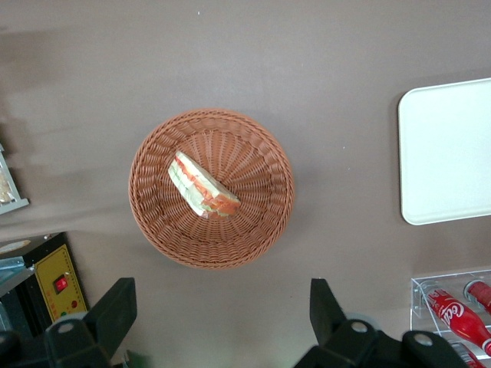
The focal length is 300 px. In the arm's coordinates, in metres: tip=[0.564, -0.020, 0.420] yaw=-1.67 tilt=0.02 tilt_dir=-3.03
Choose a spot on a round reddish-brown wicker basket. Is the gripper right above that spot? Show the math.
Round reddish-brown wicker basket: at (231, 146)
Going straight down, the gripper lands at: (239, 175)
Error right in the image ≈ -0.014 m
Error up in the image ≈ 0.056 m
Image right, in the arm's axes = (cos(yaw), sin(yaw)) = (cos(-1.67), sin(-1.67)) = (-0.099, -0.995)
Image up, in the arm's axes = (-sin(yaw), cos(yaw)) = (0.995, -0.099)
Move = error right · image right + error up · image up = -0.014 · (-0.099, -0.995) + 0.056 · (0.995, -0.099) = (0.057, 0.008) m
New position = tip + move = (0.564, -0.020) + (0.057, 0.008) = (0.621, -0.012) m
Distance to move = √(0.057² + 0.008²) = 0.058 m
Lined up (within 0.02 m)? 0.058 ≥ 0.02, so no
